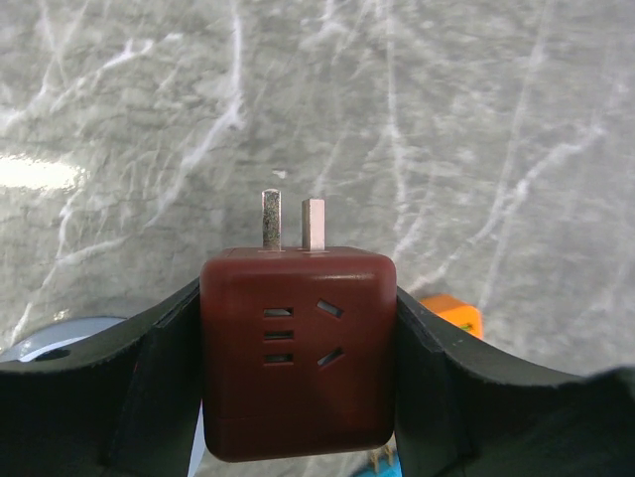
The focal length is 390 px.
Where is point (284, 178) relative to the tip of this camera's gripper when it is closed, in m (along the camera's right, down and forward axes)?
(-0.013, -0.055, 0.081)

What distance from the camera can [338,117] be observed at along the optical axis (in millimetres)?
246

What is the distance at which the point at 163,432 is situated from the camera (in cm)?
9.3

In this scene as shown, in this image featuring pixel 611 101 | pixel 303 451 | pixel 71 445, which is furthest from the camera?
pixel 611 101

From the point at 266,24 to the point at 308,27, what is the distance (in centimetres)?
2.7

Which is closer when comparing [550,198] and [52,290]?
[52,290]

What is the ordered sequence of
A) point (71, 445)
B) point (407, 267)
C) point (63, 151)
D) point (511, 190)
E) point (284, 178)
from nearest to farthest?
point (71, 445) → point (63, 151) → point (284, 178) → point (407, 267) → point (511, 190)

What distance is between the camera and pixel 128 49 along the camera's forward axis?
0.186 metres

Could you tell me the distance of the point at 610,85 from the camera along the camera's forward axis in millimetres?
405

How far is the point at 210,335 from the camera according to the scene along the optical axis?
0.102m

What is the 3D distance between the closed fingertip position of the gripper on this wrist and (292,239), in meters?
0.089

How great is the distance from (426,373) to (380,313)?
0.078ft

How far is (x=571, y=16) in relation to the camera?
1.184 ft

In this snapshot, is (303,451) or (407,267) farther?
(407,267)

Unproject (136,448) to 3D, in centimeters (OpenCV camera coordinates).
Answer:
(-3.8, 4.3, 8.0)

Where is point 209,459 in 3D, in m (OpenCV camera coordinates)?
(-0.061, 0.125, 0.221)

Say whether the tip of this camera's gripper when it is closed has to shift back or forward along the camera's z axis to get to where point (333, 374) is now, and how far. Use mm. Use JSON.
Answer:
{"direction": "back", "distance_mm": 43}

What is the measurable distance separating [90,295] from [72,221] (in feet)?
0.119

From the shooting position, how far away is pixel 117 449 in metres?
0.073

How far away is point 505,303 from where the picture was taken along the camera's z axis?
1.128 feet

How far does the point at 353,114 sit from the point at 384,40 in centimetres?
5.7

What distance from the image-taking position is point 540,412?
0.048 meters

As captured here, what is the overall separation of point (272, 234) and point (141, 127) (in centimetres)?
10.2

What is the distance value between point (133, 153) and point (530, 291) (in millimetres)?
349

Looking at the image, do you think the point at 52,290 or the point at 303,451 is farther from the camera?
the point at 52,290

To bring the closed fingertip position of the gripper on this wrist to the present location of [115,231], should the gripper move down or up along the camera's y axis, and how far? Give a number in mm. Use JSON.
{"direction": "up", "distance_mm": 23}

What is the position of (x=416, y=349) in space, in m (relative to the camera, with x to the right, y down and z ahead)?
(0.025, 0.027, 0.097)
